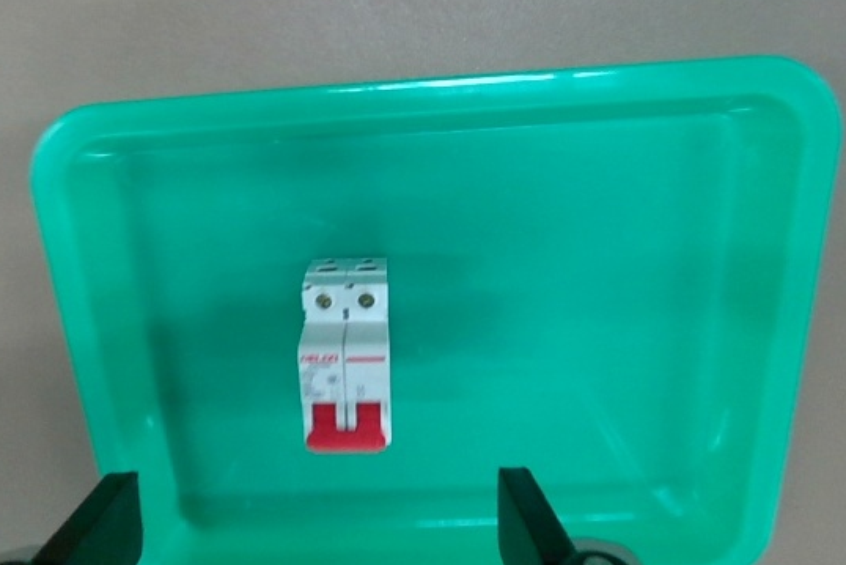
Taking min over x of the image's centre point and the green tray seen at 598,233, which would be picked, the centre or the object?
The centre
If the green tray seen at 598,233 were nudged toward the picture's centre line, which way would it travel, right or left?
Left
